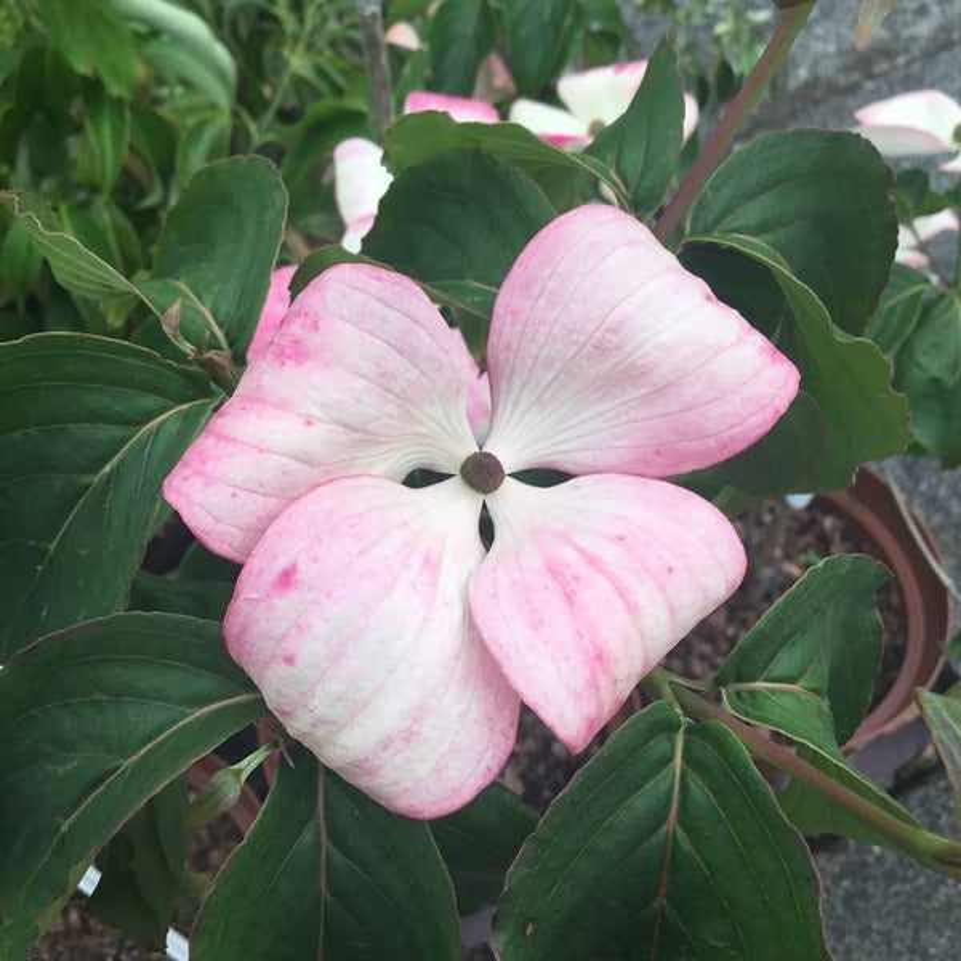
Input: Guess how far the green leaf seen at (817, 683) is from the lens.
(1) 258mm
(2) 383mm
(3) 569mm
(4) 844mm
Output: (2)
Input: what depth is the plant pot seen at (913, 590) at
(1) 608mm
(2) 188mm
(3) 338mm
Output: (1)
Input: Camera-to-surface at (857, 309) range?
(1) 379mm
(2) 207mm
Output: (1)
